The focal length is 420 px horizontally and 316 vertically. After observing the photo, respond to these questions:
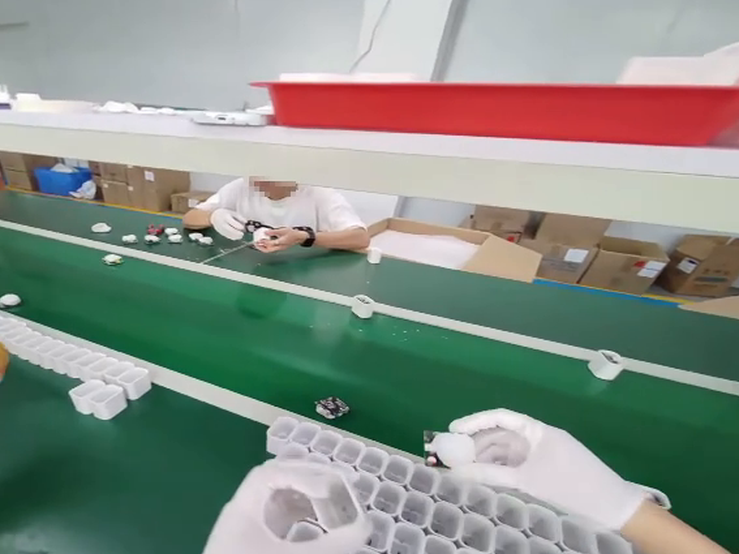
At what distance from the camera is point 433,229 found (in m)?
1.73

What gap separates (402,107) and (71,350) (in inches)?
23.75

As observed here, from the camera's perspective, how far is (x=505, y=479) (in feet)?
1.04

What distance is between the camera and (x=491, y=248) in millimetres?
1487

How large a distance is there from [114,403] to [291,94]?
51.1 cm

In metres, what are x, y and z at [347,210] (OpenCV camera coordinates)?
(-0.081, -0.269, 1.359)

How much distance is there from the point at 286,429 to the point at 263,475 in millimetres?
249

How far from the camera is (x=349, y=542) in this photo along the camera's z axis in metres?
0.23

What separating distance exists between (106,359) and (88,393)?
3.64 inches

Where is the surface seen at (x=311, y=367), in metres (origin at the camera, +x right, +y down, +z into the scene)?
(-0.110, 0.228, 0.768)

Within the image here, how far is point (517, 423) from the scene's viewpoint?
0.35 metres

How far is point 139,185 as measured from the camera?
445.5 centimetres

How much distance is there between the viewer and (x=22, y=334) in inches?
22.48

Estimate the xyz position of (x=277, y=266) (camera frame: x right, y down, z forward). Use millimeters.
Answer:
(-265, -41, 1170)

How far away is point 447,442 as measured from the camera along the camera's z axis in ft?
1.13

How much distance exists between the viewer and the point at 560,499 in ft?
1.01
